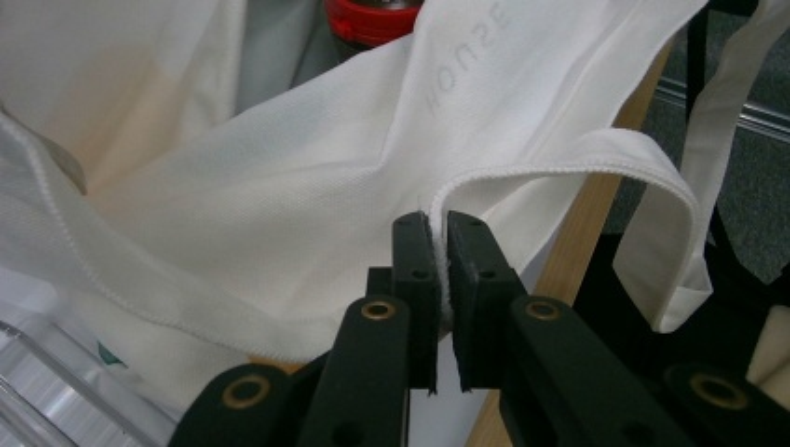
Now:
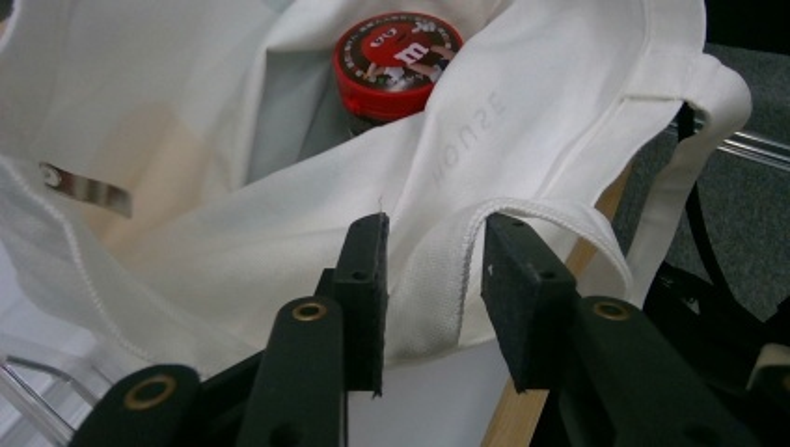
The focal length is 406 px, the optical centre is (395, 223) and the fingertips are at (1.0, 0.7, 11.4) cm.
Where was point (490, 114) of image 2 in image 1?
[493, 28]
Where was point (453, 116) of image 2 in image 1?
[448, 32]
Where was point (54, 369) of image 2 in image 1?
[10, 327]
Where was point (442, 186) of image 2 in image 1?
[437, 114]
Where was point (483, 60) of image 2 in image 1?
out of view
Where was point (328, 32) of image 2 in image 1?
out of view
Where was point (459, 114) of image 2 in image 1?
[454, 30]
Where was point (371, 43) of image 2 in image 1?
out of view
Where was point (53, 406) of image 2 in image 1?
[3, 372]
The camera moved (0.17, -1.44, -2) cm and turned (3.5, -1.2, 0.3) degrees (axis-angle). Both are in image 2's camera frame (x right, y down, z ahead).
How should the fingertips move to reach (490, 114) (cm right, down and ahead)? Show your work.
In image 1: (493, 28)
Lens distortion: small
Corrected for the turn = (493, 28) rotated by (-3.5, 1.2, -0.3) degrees = (498, 56)
Disparity in y = 56 - 114 = -58 px
Pixels from centre = 56 - 223 = -167 px
Depth = (focal length * move down - pixels from centre * move ahead) / disparity = (406 * (-1.44) - (-167) * (-2)) / (-58) = (-584.64 - 334) / (-58) = -918.64 / (-58) = 15.8 cm
Right of the camera = (x - centre x) * depth / focal length = (490 - 395) * 15.8 / 406 = 3.7 cm
Down from the camera = (y - centre y) * depth / focal length = (114 - 223) * 15.8 / 406 = -4.2 cm
From the fingertips = (right, down, depth) - fingertips = (3.7, -4.2, 15.8) - (1.0, 0.7, 11.4) = (2.7, -4.9, 4.4) cm
Is that point where the fingertips would close? no
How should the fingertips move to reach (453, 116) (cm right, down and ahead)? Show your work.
In image 1: (448, 32)
Lens distortion: small
Corrected for the turn = (448, 32) rotated by (-3.5, 1.2, -0.3) degrees = (454, 61)
Disparity in y = 61 - 116 = -55 px
Pixels from centre = 61 - 223 = -162 px
Depth = (focal length * move down - pixels from centre * move ahead) / disparity = (406 * (-1.44) - (-162) * (-2)) / (-55) = (-584.64 - 324) / (-55) = -908.64 / (-55) = 16.5 cm
Right of the camera = (x - centre x) * depth / focal length = (453 - 395) * 16.5 / 406 = 2.4 cm
Down from the camera = (y - centre y) * depth / focal length = (116 - 223) * 16.5 / 406 = -4.3 cm
From the fingertips = (right, down, depth) - fingertips = (2.4, -4.3, 16.5) - (1.0, 0.7, 11.4) = (1.4, -5.0, 5.1) cm
Is that point where the fingertips would close? no
